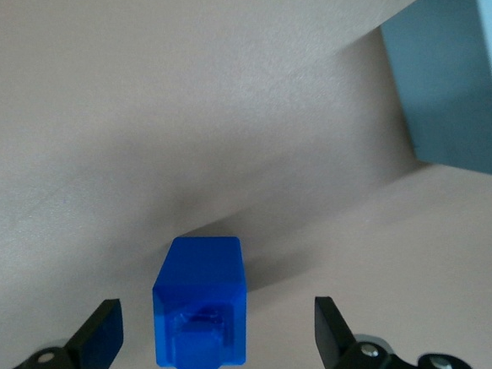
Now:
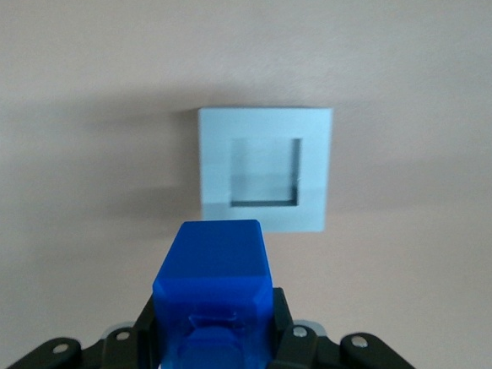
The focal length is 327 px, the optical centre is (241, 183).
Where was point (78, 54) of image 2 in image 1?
[187, 25]
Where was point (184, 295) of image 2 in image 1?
moved
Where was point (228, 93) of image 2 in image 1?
[398, 1]
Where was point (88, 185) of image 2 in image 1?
[247, 198]
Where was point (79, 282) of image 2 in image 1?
[270, 333]
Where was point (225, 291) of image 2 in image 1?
moved
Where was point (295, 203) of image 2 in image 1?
out of view
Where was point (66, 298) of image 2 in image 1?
[259, 360]
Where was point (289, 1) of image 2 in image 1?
out of view
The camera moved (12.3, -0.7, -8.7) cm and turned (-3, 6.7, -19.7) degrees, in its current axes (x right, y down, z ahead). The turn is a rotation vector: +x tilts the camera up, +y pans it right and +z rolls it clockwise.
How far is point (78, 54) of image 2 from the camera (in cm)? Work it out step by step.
In image 1: (187, 25)
Lens distortion: small
Without the rotation = (187, 25) rotated by (3, -6.7, 19.7) degrees = (208, -15)
Parallax in x = 208 - 78 = 130 px
Pixels from centre = 208 - 241 = -33 px
Depth = (focal length × move right - pixels from centre × move ahead) / parallax = (327 × 12.3 - (-33) × (-8.7)) / 130 = (4022.1 - 287.1) / 130 = 3735 / 130 = 28.7 cm
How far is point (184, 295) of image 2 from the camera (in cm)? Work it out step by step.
In image 1: it moved, so can't triangulate
Depth by eye ≈ 12.1 cm
